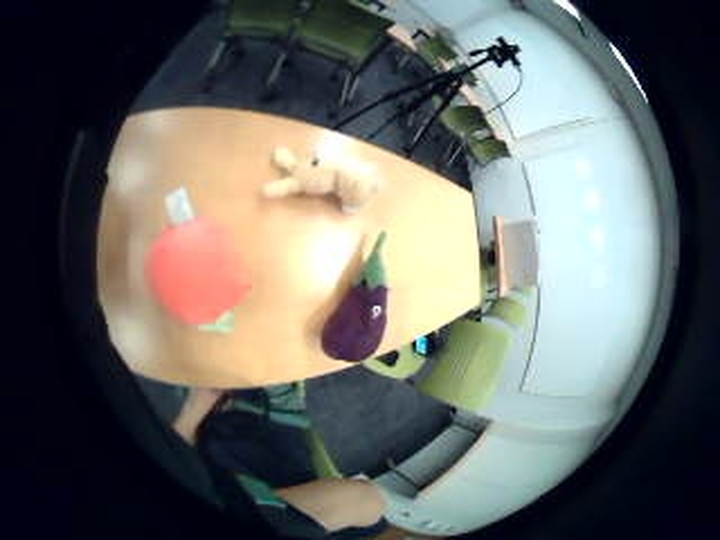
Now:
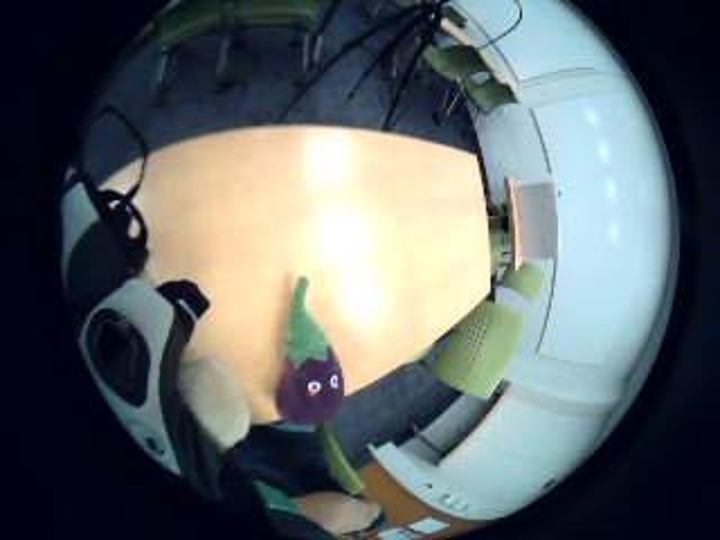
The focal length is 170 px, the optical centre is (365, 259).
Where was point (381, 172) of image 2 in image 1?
[414, 189]
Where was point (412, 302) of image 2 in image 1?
[425, 285]
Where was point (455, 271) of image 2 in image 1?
[454, 273]
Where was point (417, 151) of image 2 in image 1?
[434, 183]
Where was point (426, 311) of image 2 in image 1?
[433, 297]
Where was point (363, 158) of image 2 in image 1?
[405, 178]
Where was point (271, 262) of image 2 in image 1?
[348, 220]
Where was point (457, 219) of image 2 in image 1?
[456, 235]
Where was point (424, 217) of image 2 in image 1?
[435, 226]
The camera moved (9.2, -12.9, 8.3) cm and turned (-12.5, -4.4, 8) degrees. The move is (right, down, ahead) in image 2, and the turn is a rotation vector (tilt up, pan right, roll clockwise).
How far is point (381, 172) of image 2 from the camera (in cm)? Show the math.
Same point in image 1: (414, 189)
Lens distortion: too large to triangulate
Estimated depth ≈ 25.3 cm
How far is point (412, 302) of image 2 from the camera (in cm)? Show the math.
Same point in image 1: (425, 285)
Lens distortion: small
Without the rotation = (425, 285) rotated by (12.5, 4.4, -8) degrees = (440, 238)
Shift in y = 238 - 302 = -64 px
Pixels from centre = 238 - 259 = -21 px
Depth = (focal length · move down - pixels from centre · move ahead) / shift = (170 · (-12.9) - (-21) · 8.3) / (-64) = (-2193 - (-174.3)) / (-64) = -2018.7 / (-64) = 31.5 cm
